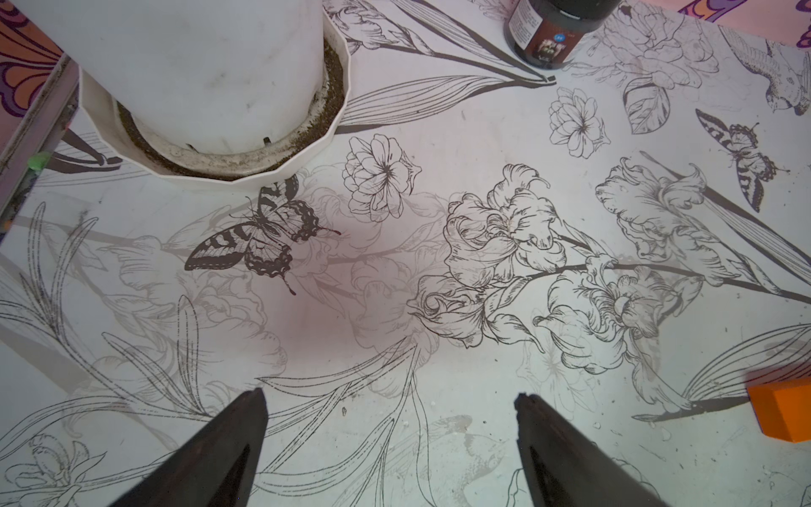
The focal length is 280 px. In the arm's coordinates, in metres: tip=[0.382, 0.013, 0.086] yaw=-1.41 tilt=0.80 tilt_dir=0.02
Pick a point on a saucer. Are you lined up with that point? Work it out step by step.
Saucer: at (245, 178)
Spot straight below the gripper: (375, 384)
Error right in the picture: about -0.082 m
Error up in the picture: about 0.112 m
Picture right, in the arm's axes = (cos(yaw), sin(yaw)) = (cos(-1.41), sin(-1.41)) = (0.160, -0.987)
Picture up, in the arm's axes = (-sin(yaw), cos(yaw)) = (0.987, 0.160)
Move = error right * picture right + error up * picture up = -0.082 * (0.160, -0.987) + 0.112 * (0.987, 0.160) = (0.097, 0.099) m
Target = tip + move = (0.382, 0.013) + (0.097, 0.099) = (0.479, 0.112) m
Length of the move = sqrt(0.097^2 + 0.099^2) = 0.139 m
Lined up (within 0.02 m)? 0.139 >= 0.02, so no
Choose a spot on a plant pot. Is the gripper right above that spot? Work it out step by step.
Plant pot: at (210, 66)
Spot straight below the gripper: (375, 384)
Error right in the picture: about -0.082 m
Error up in the picture: about 0.132 m
Picture right, in the arm's axes = (cos(yaw), sin(yaw)) = (cos(-1.41), sin(-1.41)) = (0.160, -0.987)
Picture up, in the arm's axes = (-sin(yaw), cos(yaw)) = (0.987, 0.160)
Move = error right * picture right + error up * picture up = -0.082 * (0.160, -0.987) + 0.132 * (0.987, 0.160) = (0.117, 0.102) m
Target = tip + move = (0.382, 0.013) + (0.117, 0.102) = (0.499, 0.115) m
Length of the move = sqrt(0.117^2 + 0.102^2) = 0.155 m
Lined up (within 0.02 m)? 0.155 >= 0.02, so no
